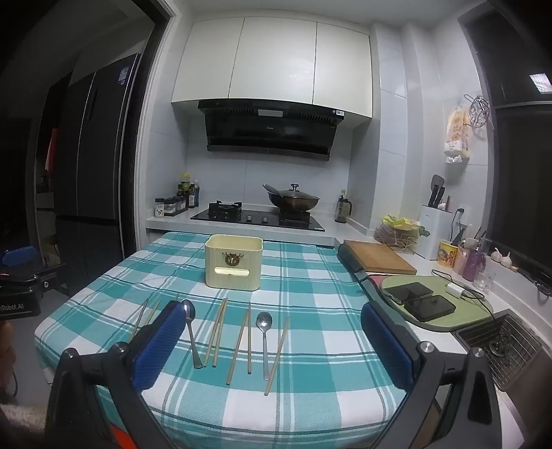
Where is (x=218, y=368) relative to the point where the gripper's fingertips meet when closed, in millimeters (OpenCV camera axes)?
(-98, 193, 189)

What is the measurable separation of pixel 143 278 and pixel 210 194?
1.123 m

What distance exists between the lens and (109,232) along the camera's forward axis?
99.0 centimetres

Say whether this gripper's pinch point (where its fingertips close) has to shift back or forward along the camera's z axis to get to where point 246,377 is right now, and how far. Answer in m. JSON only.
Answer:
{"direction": "forward", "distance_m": 0.178}

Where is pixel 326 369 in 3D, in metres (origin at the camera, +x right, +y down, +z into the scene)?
(0.100, 0.244, 0.335)

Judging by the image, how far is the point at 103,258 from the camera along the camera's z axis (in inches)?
40.89

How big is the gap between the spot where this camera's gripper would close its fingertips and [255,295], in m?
0.467

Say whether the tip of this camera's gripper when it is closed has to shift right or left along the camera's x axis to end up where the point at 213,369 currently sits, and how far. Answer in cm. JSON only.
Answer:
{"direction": "left", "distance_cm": 10.6}

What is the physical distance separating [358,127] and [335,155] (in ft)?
0.972

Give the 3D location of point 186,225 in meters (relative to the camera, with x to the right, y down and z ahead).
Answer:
(-0.445, -0.073, 1.038)

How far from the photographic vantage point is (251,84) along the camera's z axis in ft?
3.323

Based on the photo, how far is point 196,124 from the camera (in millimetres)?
1420

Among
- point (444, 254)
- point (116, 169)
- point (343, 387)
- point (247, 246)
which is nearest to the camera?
point (343, 387)

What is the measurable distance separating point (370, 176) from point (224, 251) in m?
0.998

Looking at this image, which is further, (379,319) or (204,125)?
(204,125)

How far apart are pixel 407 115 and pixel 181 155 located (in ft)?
5.146

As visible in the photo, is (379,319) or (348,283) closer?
(379,319)

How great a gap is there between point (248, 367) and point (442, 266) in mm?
939

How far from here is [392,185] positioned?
105.4 cm

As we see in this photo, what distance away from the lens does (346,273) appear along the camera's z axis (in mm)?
768

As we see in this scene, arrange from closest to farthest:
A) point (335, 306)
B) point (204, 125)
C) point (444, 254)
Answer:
point (335, 306), point (444, 254), point (204, 125)

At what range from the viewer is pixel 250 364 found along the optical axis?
337 mm

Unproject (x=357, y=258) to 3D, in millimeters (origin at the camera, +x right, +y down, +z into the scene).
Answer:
(309, 71, 730)

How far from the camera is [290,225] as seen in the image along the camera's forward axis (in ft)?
3.902

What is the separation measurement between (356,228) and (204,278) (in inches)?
40.14

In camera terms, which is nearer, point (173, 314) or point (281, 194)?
point (173, 314)

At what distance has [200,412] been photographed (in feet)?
0.725
